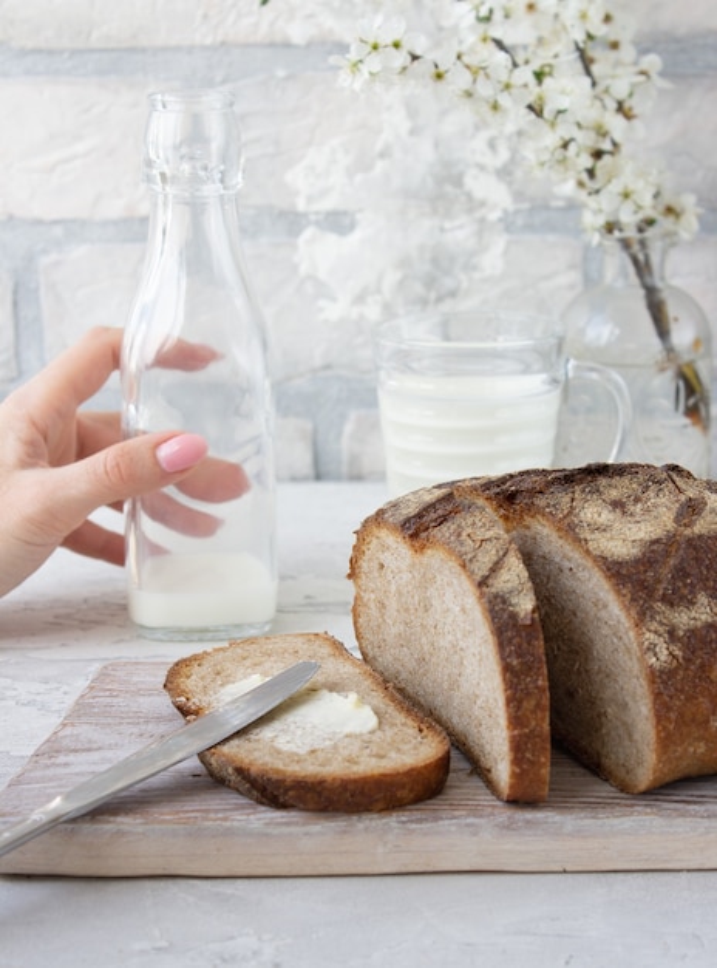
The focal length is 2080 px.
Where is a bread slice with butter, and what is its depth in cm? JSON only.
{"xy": [314, 729], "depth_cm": 68.6}
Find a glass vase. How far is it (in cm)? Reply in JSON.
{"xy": [643, 359], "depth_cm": 94.2}
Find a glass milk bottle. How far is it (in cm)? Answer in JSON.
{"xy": [197, 388], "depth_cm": 81.6}
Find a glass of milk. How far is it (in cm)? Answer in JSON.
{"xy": [476, 396], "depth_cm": 87.1}
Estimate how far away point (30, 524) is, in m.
0.810
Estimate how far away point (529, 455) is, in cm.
88.6
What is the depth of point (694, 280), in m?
1.029
